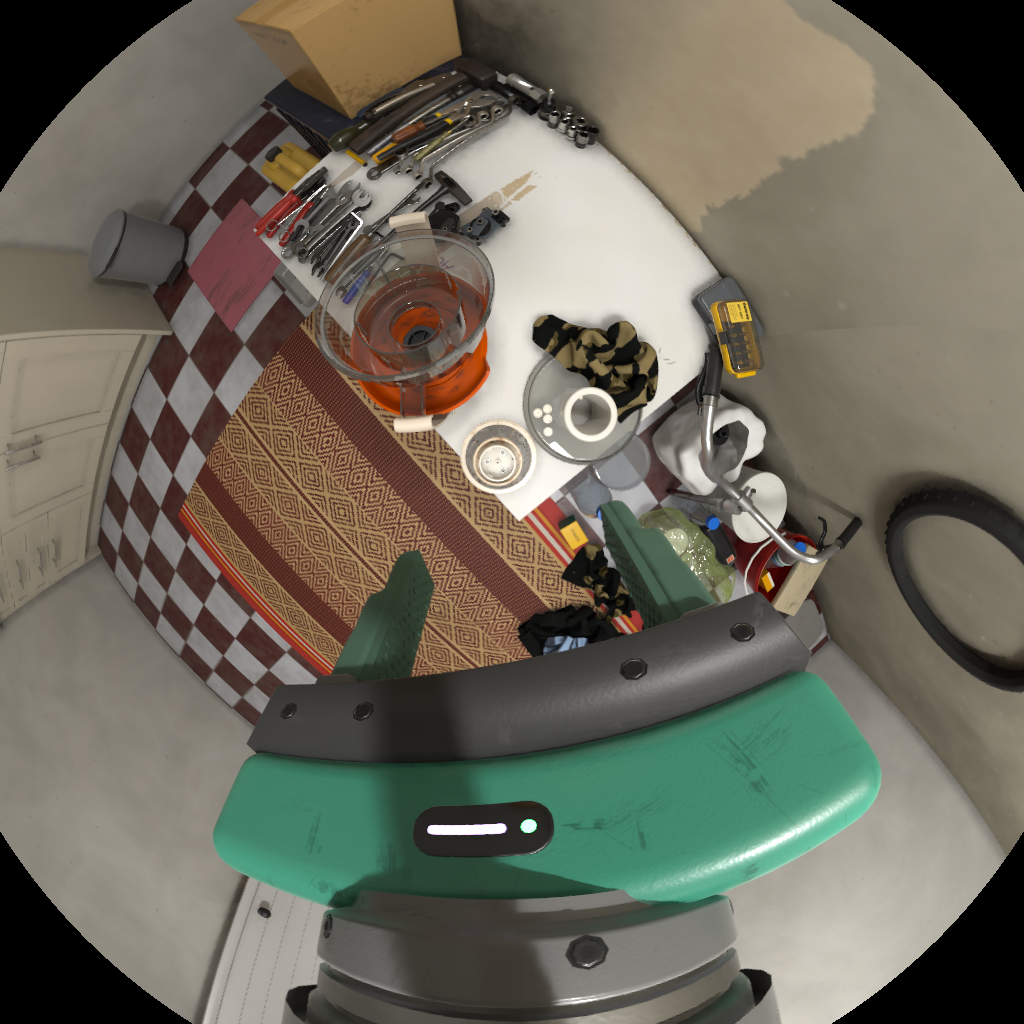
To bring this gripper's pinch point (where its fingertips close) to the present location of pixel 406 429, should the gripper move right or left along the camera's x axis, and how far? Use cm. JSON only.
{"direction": "left", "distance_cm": 11.8}

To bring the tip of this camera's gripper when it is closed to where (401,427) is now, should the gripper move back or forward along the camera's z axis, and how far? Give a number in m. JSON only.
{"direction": "forward", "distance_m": 0.232}

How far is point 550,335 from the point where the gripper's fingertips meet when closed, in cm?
47.4

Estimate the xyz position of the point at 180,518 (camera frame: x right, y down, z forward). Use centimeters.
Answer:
(-137.3, 2.7, 106.5)

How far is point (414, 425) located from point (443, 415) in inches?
4.62

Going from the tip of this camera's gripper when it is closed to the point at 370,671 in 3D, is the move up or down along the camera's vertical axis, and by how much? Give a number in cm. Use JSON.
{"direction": "down", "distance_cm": 2.9}

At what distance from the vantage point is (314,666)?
1283 millimetres

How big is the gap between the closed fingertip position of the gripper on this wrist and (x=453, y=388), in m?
0.372

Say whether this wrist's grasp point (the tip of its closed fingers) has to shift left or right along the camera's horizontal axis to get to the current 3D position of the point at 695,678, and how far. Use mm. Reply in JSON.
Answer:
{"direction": "right", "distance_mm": 28}

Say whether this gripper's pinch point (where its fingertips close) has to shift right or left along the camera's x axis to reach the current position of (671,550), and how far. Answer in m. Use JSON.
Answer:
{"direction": "right", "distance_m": 0.048}

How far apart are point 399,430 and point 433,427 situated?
3.9 centimetres

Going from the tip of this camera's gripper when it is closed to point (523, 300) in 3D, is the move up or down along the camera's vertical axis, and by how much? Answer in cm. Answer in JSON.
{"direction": "up", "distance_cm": 36.2}

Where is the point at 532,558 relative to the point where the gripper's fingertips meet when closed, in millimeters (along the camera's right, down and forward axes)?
(63, 129, 964)

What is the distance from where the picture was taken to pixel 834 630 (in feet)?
3.908

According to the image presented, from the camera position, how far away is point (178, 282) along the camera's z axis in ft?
2.494

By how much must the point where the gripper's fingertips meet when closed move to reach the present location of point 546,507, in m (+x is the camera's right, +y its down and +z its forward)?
(0.101, -0.028, 0.911)

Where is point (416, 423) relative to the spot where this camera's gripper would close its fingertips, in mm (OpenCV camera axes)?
(-105, -112, 230)

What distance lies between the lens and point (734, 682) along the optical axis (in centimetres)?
4.4

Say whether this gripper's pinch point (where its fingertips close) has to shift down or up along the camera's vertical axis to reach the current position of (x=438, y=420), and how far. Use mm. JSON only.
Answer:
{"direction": "up", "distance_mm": 136}
